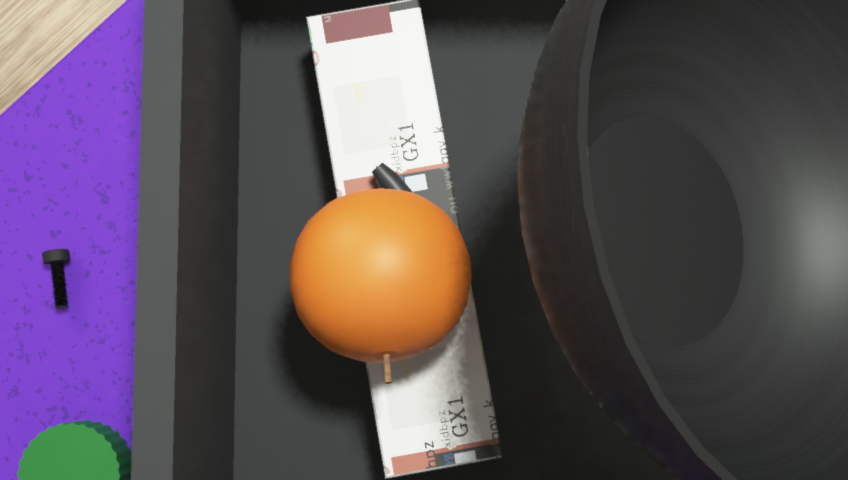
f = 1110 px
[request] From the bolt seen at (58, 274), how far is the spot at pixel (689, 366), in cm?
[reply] 26.9 centimeters
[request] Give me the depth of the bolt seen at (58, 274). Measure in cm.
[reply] 47.6 centimeters
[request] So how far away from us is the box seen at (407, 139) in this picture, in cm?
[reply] 44.7 centimeters
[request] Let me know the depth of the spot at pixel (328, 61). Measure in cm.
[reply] 45.1 centimeters
